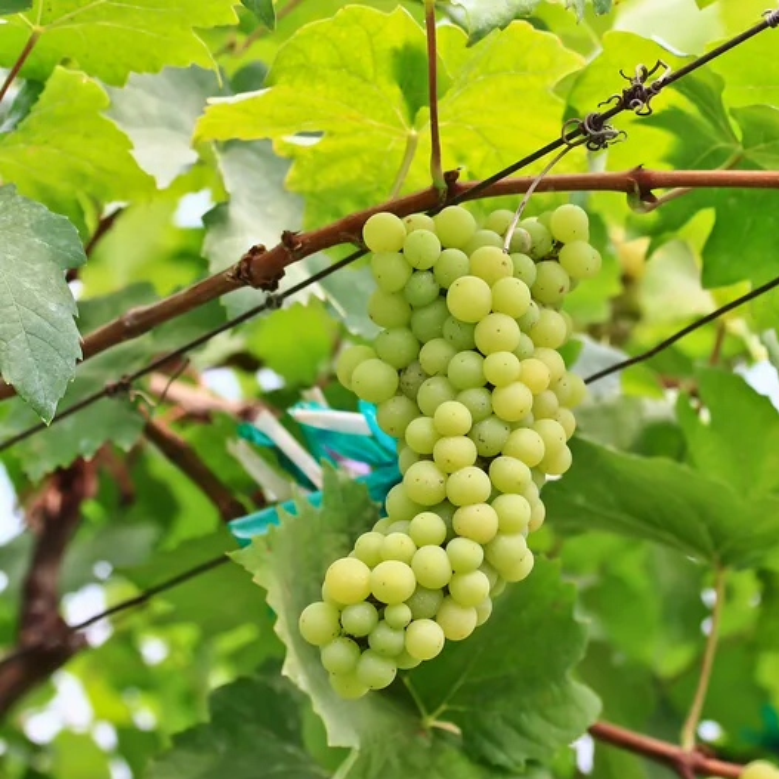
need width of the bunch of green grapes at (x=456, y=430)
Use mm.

Roughly 90 millimeters.

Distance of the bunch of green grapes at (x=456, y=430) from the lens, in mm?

Roughly 674 millimeters.

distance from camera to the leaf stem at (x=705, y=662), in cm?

Roughly 90.7 centimeters.

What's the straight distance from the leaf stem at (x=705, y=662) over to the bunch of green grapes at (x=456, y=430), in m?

Roughly 0.290 meters.

